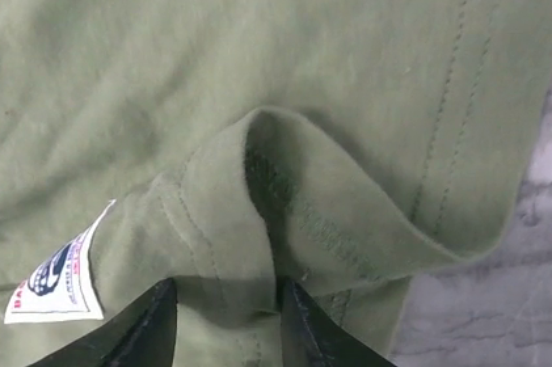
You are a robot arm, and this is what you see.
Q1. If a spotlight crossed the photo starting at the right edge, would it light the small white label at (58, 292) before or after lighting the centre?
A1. after

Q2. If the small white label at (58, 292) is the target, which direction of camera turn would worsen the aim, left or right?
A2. right

